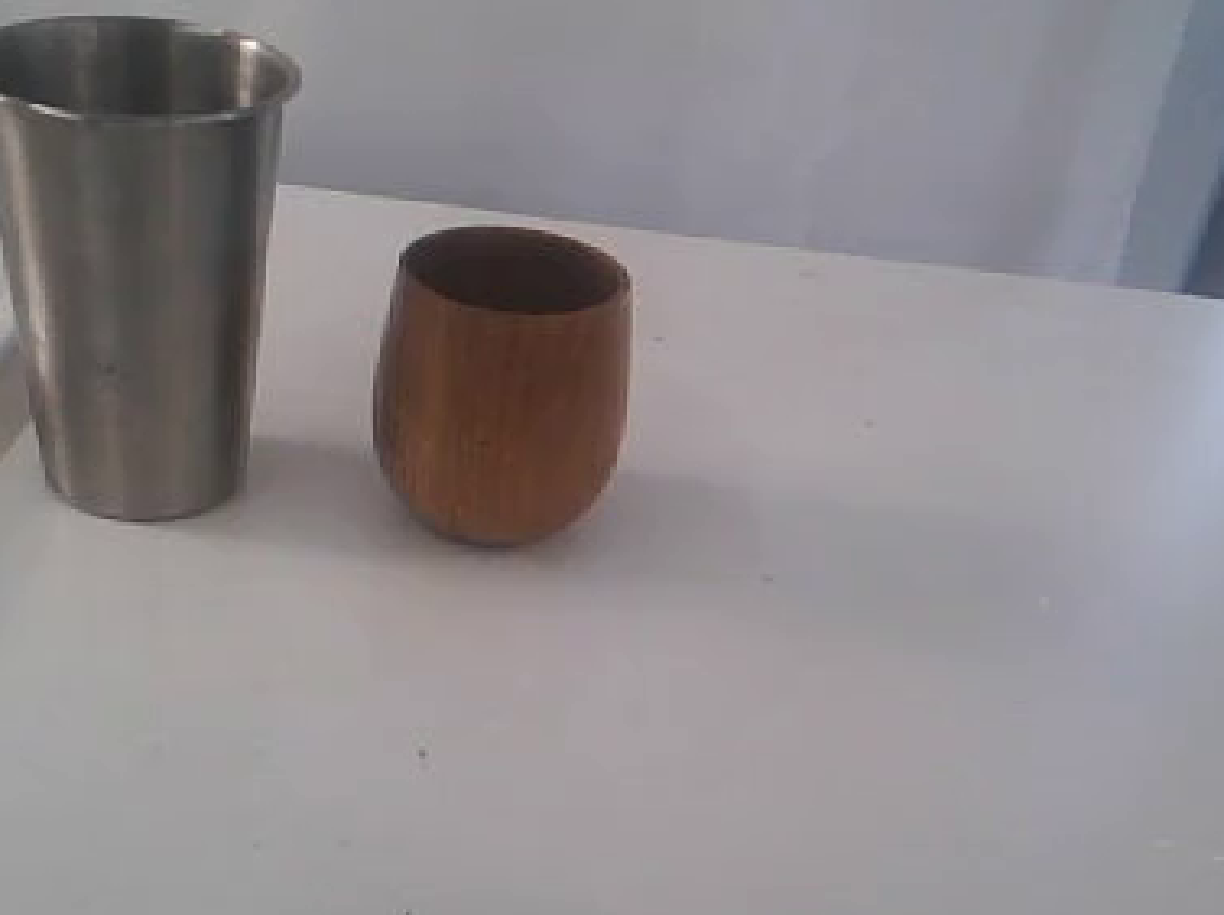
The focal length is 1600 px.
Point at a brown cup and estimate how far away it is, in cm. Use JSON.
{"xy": [501, 378], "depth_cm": 44.6}
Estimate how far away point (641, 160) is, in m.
0.744
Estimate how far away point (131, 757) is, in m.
0.397
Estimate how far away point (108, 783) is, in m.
0.388
